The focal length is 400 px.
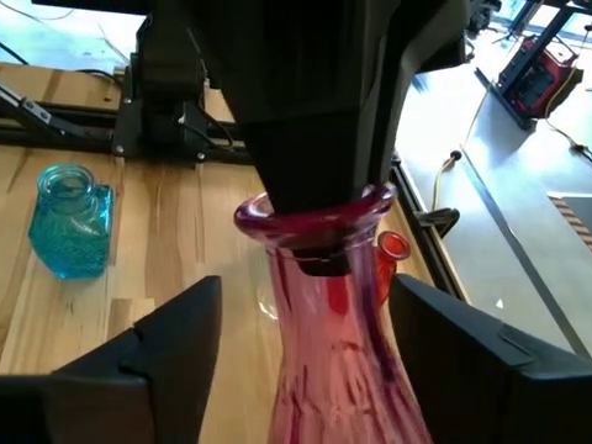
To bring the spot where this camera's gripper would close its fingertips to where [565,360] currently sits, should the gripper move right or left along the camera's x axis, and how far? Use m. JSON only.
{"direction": "right", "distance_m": 0.038}

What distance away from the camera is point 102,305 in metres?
0.40

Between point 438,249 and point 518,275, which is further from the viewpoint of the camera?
point 518,275

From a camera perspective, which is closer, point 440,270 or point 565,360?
point 565,360

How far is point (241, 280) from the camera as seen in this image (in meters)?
0.47

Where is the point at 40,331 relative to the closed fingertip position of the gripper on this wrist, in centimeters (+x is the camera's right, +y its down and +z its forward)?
(-25.0, 8.7, 25.8)

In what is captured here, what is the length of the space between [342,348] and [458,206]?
223.0 centimetres

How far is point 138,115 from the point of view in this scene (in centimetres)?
55.9

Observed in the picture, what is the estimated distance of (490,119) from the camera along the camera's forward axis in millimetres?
2910

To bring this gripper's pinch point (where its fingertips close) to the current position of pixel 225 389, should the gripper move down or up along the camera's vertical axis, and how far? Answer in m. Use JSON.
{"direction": "down", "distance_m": 0.145}

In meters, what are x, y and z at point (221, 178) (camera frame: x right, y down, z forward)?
(-0.107, -0.063, 0.569)

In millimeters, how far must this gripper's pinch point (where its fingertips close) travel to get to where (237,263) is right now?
383

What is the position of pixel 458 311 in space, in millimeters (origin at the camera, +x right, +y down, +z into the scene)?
(32, 18, 82)

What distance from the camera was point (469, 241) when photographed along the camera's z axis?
2.00 meters

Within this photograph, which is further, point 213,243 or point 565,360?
point 213,243

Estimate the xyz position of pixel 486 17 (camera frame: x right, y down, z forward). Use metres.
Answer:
(1.753, -1.885, 3.777)

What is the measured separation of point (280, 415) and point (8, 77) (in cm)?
69.4

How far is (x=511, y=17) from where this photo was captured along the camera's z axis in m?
3.82

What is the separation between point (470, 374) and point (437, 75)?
3.47 metres

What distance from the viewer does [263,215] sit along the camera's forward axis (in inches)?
3.49

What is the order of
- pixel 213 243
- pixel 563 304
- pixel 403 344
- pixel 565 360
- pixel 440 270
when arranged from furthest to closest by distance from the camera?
pixel 563 304 → pixel 440 270 → pixel 213 243 → pixel 403 344 → pixel 565 360

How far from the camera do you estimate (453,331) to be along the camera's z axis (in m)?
0.08

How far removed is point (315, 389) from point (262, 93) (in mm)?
65

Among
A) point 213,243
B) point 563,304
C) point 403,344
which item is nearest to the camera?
point 403,344

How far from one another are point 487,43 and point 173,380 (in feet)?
14.18

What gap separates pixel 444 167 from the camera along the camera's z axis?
7.737 ft

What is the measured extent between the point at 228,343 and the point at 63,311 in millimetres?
170
